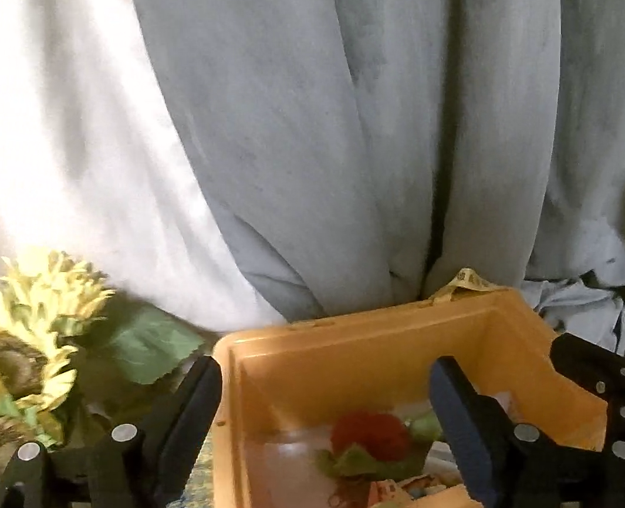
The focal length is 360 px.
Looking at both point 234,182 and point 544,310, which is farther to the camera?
point 544,310

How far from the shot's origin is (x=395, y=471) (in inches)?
10.12

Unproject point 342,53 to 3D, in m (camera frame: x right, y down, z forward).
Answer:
(0.018, -0.129, 0.207)

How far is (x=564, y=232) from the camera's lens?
0.354m

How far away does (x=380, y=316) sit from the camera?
31.6cm

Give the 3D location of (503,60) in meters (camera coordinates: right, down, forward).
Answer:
(0.143, -0.149, 0.217)

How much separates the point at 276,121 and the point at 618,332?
52.1 cm

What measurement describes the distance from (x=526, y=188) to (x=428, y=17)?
0.168 m

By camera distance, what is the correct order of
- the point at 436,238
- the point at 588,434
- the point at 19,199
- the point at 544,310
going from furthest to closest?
the point at 544,310 → the point at 436,238 → the point at 19,199 → the point at 588,434

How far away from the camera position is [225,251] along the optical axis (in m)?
0.375

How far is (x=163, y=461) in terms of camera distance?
6.7cm

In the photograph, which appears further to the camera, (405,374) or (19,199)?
(405,374)

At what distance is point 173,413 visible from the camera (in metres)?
0.082

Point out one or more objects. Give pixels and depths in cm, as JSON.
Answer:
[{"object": "printed cloth toy", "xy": [418, 487], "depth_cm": 24.5}, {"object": "orange plastic bin", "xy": [364, 345], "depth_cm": 31.4}]

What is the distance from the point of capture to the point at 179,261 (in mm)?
318

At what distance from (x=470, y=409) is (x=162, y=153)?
1.039 feet

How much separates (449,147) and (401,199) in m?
0.065

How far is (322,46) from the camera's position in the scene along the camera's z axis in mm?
199
